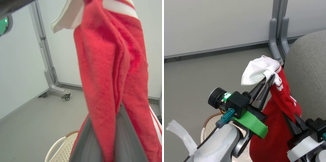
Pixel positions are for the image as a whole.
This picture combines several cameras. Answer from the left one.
<question>Ranking pixel 42,34 and pixel 26,12 by distance from the camera, which comes out farther?
A. pixel 26,12
B. pixel 42,34</question>
<answer>B</answer>
<question>How far does pixel 25,89 lie from the point of view of this shot?
A. 88.6 centimetres
B. 171.6 centimetres</question>
<answer>A</answer>
<question>depth from camera for pixel 26,118
A. 45.1 centimetres
B. 63.3 centimetres
C. 124.9 centimetres
D. 88.9 centimetres</question>
<answer>D</answer>
<question>Is pixel 6,38 set back farther from the camera than pixel 47,96?
A. Yes
B. No</question>
<answer>B</answer>
<question>please estimate depth for pixel 21,100
A. 87.3 centimetres
B. 59.3 centimetres</question>
<answer>A</answer>
